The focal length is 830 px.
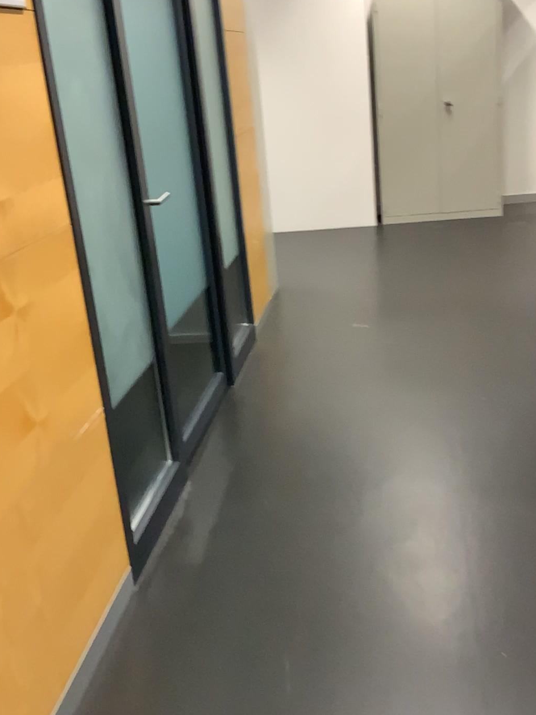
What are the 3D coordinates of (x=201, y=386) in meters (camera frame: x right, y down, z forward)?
(-0.27, 0.12, 3.44)

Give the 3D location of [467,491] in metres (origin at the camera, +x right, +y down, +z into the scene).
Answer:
(0.66, 0.45, 2.77)

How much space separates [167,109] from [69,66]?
1350mm

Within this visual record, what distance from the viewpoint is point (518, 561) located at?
2.38 meters

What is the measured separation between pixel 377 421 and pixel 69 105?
1.80m

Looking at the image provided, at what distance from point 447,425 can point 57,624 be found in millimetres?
1801

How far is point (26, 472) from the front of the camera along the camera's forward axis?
1797 millimetres

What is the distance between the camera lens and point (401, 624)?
7.14 feet

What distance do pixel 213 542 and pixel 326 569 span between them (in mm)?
399

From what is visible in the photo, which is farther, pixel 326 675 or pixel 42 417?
pixel 326 675

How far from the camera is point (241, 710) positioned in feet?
6.37

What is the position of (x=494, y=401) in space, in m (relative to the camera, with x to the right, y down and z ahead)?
(0.93, 0.18, 3.42)

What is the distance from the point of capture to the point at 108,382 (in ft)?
7.55

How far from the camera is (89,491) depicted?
7.11ft

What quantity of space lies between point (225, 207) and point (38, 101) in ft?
7.36

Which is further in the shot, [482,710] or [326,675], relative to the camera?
[326,675]

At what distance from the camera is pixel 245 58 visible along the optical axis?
4375mm

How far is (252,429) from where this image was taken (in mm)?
3403

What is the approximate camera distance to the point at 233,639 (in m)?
2.18

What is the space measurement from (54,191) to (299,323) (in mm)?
2718
